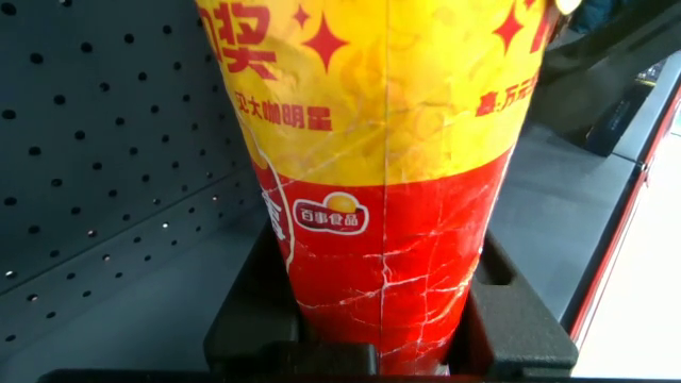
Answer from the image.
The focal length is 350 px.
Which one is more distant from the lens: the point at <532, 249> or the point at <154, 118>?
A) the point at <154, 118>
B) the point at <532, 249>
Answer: B
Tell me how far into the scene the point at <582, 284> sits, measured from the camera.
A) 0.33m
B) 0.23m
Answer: A
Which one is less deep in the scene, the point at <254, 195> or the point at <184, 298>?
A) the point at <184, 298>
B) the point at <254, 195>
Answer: A
